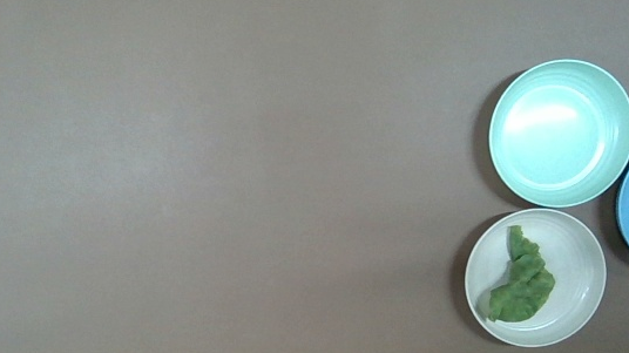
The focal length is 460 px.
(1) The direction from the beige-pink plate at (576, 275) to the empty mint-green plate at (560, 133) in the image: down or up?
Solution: up
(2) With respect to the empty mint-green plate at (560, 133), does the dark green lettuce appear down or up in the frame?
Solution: down
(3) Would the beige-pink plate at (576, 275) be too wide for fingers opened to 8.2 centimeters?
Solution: Yes
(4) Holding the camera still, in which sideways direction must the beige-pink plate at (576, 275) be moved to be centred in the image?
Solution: left
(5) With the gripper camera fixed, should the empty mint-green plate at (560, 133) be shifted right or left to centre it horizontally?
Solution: left
